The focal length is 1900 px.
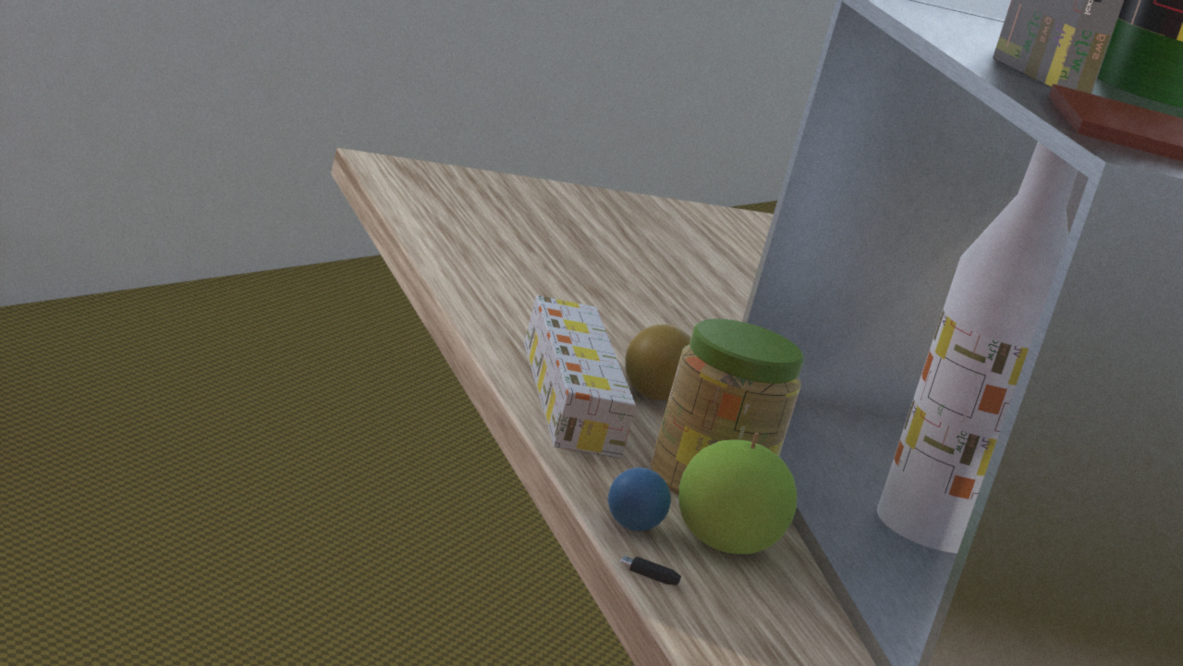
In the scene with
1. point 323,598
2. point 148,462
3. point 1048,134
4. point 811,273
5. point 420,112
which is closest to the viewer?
point 1048,134

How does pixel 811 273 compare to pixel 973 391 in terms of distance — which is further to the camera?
pixel 811 273

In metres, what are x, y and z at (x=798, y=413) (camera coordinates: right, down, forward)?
(0.158, 0.062, 1.443)

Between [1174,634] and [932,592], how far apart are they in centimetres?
17.5

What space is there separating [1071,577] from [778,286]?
441 mm

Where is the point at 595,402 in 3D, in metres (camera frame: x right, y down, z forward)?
(0.003, 0.047, 1.284)

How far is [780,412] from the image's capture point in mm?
1247

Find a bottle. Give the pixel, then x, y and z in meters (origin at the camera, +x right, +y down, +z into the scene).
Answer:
(977, 360), at (0.249, 0.018, 1.222)

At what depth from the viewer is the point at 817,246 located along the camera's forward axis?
1419mm

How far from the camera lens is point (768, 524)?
1.173 meters

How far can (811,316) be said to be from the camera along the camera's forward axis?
1.440 metres

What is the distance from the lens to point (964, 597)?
3.377ft

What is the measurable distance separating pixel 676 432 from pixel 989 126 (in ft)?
1.170

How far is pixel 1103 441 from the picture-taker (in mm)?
1008

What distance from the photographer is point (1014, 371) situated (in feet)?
4.008

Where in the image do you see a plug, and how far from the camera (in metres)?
[652,570], 1.138 metres

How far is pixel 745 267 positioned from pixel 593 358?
497mm

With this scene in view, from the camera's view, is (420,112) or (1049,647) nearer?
(1049,647)

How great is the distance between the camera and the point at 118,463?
3202 mm
